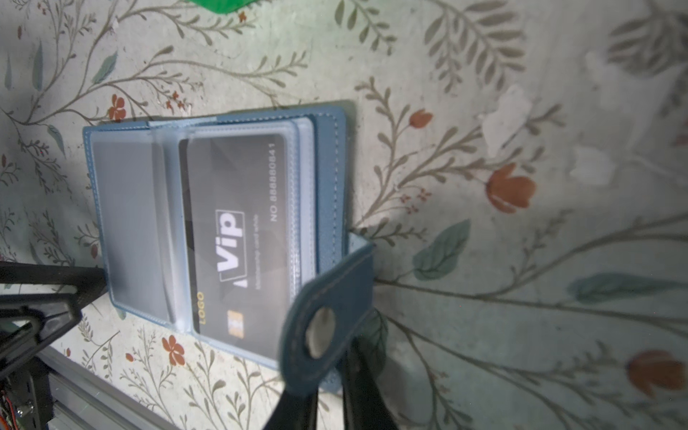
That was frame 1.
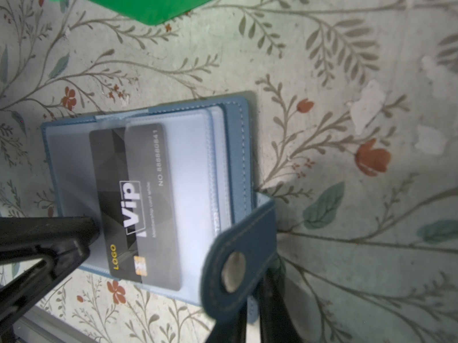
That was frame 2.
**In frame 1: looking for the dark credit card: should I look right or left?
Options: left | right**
left

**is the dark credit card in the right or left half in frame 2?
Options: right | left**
left

